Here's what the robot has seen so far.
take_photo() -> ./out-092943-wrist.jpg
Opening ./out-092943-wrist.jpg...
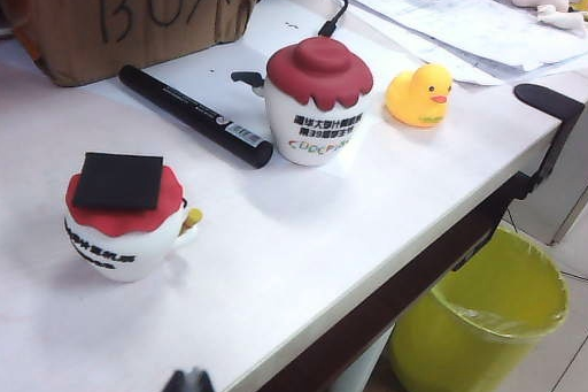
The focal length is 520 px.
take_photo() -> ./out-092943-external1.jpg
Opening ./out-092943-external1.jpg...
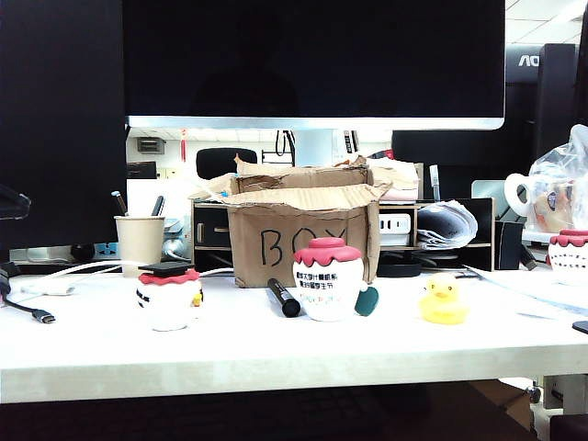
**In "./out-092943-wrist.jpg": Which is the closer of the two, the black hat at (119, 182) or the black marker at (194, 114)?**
The black hat.

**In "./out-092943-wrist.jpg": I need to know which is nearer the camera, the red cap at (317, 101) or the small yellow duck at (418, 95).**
The red cap.

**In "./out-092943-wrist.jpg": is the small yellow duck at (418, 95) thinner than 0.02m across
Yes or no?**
No.

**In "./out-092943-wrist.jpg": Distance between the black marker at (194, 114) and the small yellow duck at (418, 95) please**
0.160m.

